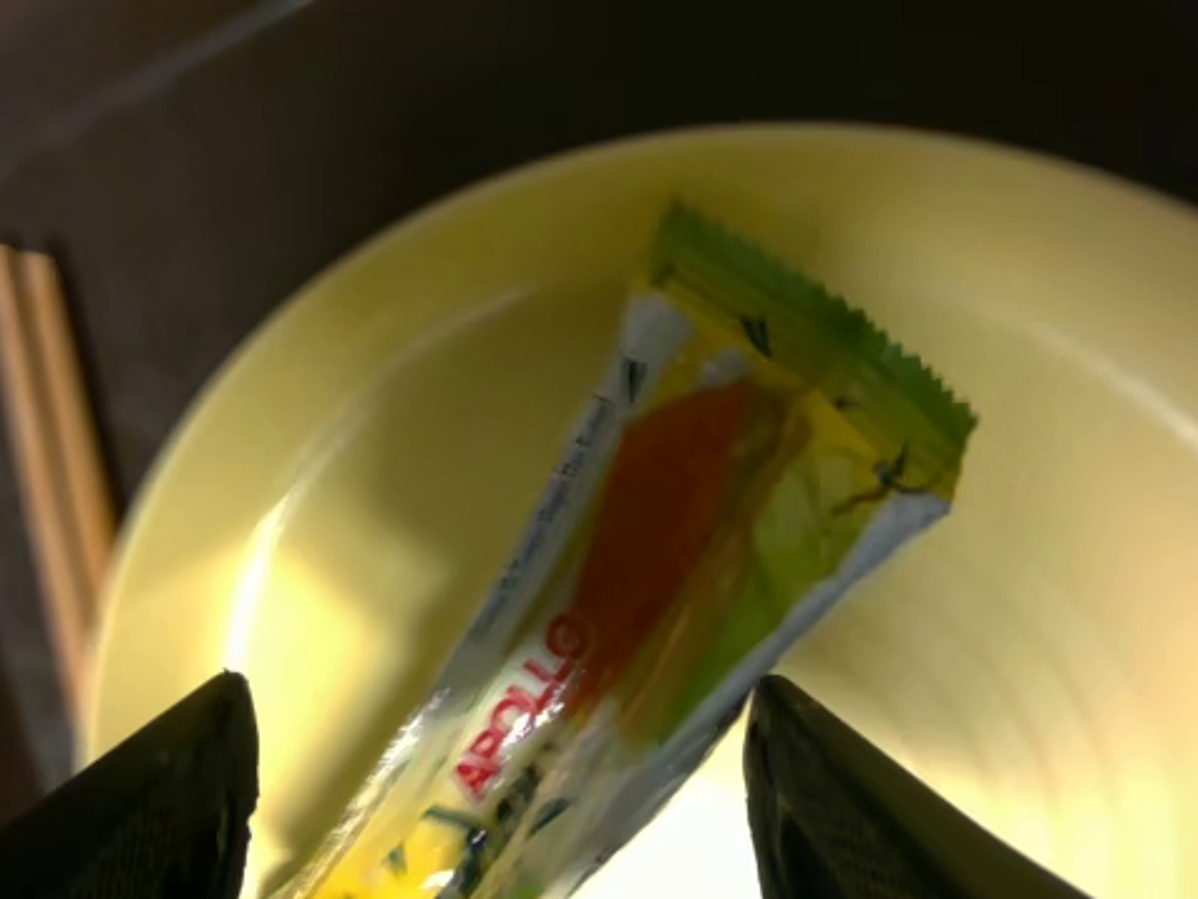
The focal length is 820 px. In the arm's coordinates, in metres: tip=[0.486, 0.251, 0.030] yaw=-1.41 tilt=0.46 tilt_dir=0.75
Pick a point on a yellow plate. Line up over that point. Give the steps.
Yellow plate: pixel (1060, 658)
Spot straight below the gripper: (520, 703)
Offset right in the image ~ 0.070 m
Offset up in the image ~ 0.007 m
Image right, in the arm's axes = (cos(yaw), sin(yaw)) = (cos(-1.41), sin(-1.41)) = (0.160, -0.987)
Image up, in the arm's axes = (-sin(yaw), cos(yaw)) = (0.987, 0.160)
Move = offset right * image right + offset up * image up = 0.070 * (0.160, -0.987) + 0.007 * (0.987, 0.160) = (0.018, -0.068) m
New position = tip + move = (0.486, 0.251) + (0.018, -0.068) = (0.504, 0.183) m
Length of the move = sqrt(0.018**2 + (-0.068)**2) = 0.070 m
Lined up before the move (within 0.02 m)? 0.070 >= 0.02, so no
